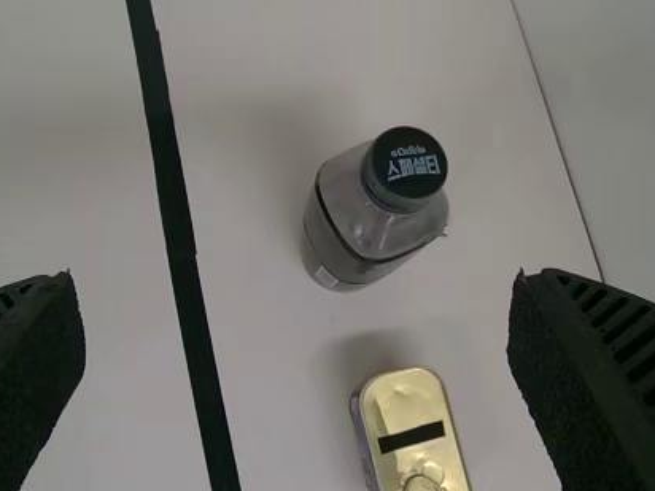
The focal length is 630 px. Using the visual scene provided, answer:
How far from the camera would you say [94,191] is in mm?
434

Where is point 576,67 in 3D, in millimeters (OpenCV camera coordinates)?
(192, -137, 476)

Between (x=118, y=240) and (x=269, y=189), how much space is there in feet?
0.36

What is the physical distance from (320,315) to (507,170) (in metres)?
0.19

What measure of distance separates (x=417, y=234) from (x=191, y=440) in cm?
20.1

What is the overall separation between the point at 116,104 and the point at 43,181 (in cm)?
7.6

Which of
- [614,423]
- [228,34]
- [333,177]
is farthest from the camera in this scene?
[228,34]

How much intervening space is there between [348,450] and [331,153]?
8.43 inches

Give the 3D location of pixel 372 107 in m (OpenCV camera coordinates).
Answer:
(0.036, -0.108, 0.489)

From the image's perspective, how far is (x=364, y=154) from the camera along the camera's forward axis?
312 mm

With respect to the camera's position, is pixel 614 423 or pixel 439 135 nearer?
pixel 614 423

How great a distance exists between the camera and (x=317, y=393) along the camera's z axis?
42.3 cm

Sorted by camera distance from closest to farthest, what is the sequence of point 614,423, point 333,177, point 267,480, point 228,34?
point 614,423
point 333,177
point 267,480
point 228,34

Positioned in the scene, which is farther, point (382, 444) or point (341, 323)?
point (341, 323)

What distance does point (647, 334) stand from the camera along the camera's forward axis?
0.291ft

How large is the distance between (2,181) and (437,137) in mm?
317

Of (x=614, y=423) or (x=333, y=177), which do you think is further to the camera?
(x=333, y=177)

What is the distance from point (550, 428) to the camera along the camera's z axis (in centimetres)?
9.4

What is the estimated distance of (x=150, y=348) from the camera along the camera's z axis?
1.353ft

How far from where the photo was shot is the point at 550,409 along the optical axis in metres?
0.09

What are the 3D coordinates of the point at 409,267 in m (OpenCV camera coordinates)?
(0.060, 0.016, 0.459)

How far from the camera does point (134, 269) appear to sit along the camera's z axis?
16.70 inches

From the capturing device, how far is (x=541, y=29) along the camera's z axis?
1.669 ft
